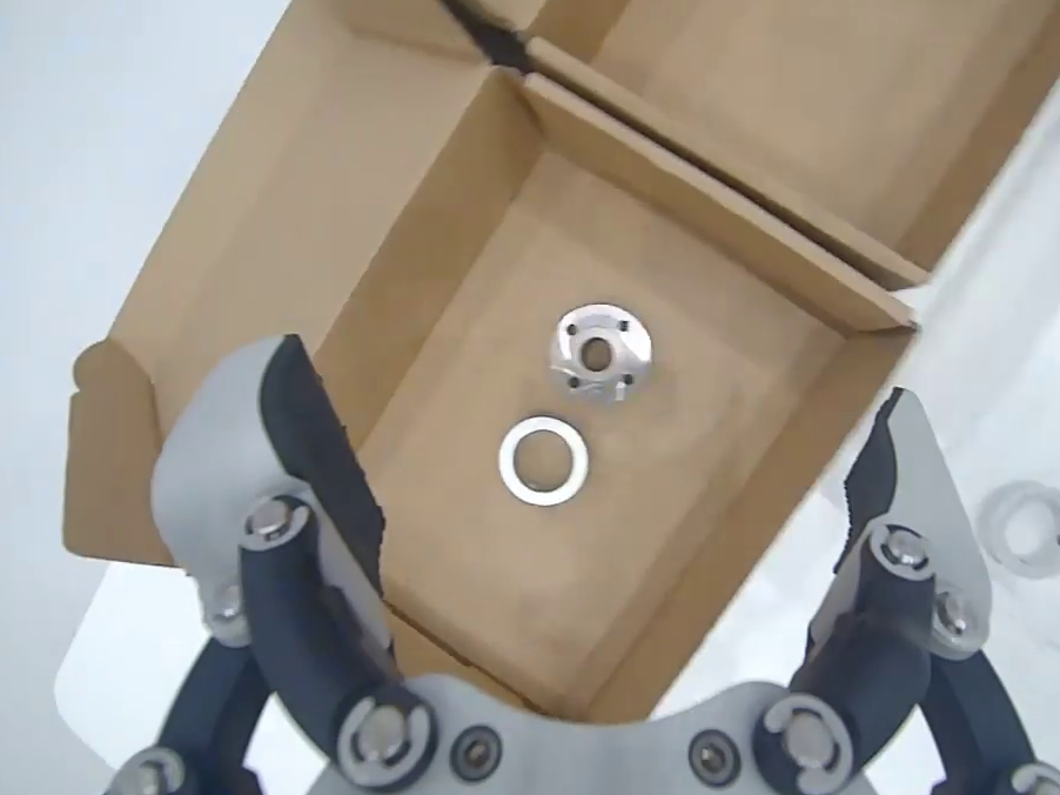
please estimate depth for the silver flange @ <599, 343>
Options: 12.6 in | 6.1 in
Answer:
12.6 in
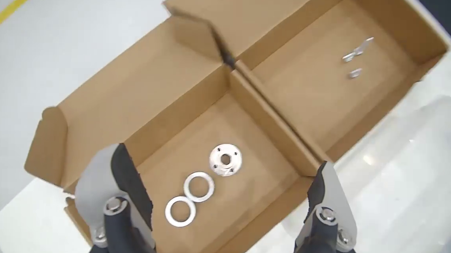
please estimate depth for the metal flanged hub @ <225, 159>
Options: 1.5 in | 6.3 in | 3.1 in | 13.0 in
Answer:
13.0 in
